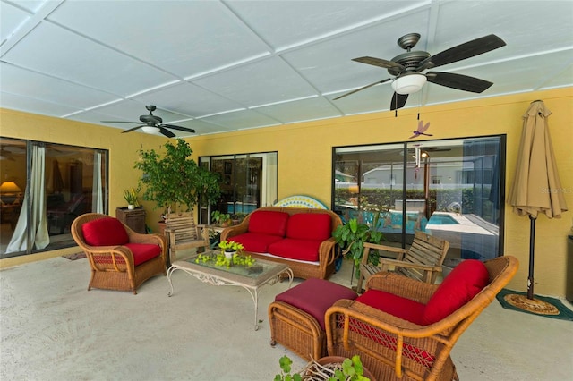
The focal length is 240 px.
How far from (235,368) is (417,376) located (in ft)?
4.23

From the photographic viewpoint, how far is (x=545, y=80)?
281 centimetres

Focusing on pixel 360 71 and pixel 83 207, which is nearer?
pixel 360 71

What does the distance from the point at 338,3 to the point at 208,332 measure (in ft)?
9.79

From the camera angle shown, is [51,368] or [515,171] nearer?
[51,368]

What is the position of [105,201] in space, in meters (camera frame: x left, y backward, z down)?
(4.01, -5.26, 0.25)

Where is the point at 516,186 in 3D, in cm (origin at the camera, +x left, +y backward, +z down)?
(-287, -296, -5)

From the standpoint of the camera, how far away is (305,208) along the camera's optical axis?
4.45 m

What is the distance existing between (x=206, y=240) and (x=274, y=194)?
1.77 m

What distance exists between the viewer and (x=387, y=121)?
4.01 m

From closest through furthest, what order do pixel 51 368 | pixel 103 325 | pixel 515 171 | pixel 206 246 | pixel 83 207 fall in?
1. pixel 51 368
2. pixel 103 325
3. pixel 515 171
4. pixel 206 246
5. pixel 83 207

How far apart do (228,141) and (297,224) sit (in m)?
2.90

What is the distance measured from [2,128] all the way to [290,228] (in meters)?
5.13

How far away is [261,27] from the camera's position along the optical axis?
75.3 inches

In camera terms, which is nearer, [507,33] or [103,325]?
[507,33]

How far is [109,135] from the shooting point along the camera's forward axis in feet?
17.1

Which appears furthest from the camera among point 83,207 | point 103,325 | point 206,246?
point 83,207

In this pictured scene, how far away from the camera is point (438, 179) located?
3.75 metres

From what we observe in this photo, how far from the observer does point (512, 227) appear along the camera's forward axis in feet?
10.7

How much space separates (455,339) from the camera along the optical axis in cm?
131

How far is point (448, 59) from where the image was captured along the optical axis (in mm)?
1818

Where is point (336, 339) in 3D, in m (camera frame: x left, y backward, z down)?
(-0.36, -1.74, 1.09)

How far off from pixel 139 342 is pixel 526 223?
4766 mm
